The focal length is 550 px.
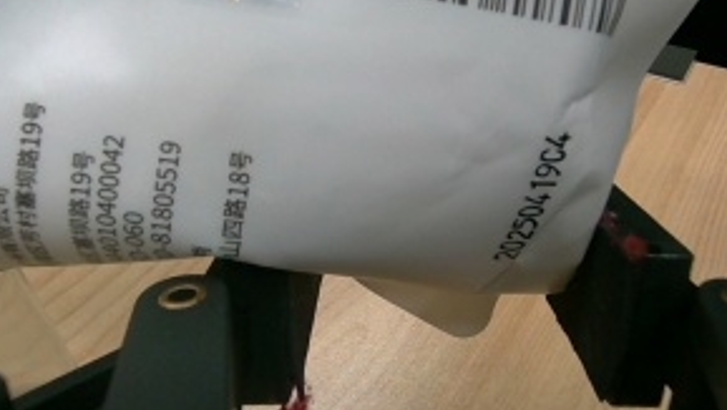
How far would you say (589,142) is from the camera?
5.8 centimetres

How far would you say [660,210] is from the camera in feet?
0.74

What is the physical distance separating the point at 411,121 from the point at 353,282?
15.1cm

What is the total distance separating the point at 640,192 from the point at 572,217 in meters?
0.20

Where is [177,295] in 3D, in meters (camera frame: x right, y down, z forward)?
(-0.021, 0.010, 0.063)

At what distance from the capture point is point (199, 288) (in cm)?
6.3

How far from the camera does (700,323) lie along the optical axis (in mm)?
62

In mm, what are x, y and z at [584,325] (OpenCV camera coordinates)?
(31, 17, 76)

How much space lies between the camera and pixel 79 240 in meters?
0.06

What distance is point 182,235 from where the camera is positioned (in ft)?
0.18

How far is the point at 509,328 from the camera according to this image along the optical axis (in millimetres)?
183

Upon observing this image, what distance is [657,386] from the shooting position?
0.07m

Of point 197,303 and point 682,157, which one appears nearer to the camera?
point 197,303

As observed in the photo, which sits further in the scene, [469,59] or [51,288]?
[51,288]

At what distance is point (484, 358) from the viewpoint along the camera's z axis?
17.4cm

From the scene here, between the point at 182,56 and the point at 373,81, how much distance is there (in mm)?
19

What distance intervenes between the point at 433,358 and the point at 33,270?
0.15m

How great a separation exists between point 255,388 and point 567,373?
5.05 inches

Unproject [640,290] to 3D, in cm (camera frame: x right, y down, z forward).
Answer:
(3.4, 1.0, 6.6)

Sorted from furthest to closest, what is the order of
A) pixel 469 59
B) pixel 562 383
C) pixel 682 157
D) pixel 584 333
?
pixel 682 157 > pixel 562 383 > pixel 584 333 > pixel 469 59

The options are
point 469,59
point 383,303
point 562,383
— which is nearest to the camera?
point 469,59
